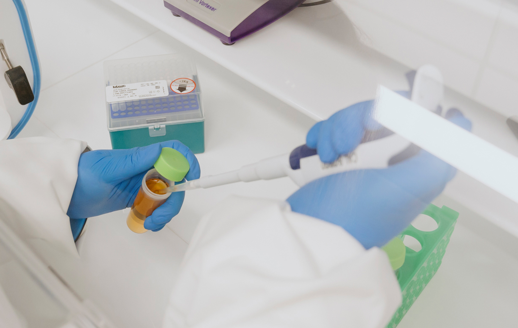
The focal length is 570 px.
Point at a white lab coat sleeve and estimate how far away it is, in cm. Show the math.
Pixel: (279, 273)
Edges: (182, 264), (397, 283)
Apparent size = √((397 - 182)² + (283 - 264)²) = 216 px
Physical size ≈ 16.5 cm
Depth = focal length · physical size / apparent size = 570 · 16.5 / 216 = 43.5 cm
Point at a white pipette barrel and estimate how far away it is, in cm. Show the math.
Pixel: (303, 166)
Edges: (162, 190), (409, 143)
Apparent size = √((409 - 162)² + (190 - 143)²) = 251 px
Physical size ≈ 19.9 cm
Depth = focal length · physical size / apparent size = 570 · 19.9 / 251 = 45.2 cm
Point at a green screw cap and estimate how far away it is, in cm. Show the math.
Pixel: (172, 165)
Edges: (160, 153), (184, 177)
Apparent size = √((184 - 160)² + (177 - 153)²) = 34 px
Physical size ≈ 3.8 cm
Depth = focal length · physical size / apparent size = 570 · 3.8 / 34 = 63.7 cm
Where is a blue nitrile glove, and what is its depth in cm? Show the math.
Pixel: (370, 188)
Edges: (290, 196), (449, 180)
Apparent size = √((449 - 290)² + (196 - 180)²) = 160 px
Physical size ≈ 11.8 cm
Depth = focal length · physical size / apparent size = 570 · 11.8 / 160 = 42.0 cm
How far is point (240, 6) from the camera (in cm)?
77.7
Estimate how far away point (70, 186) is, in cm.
67.9
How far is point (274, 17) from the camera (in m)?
0.739
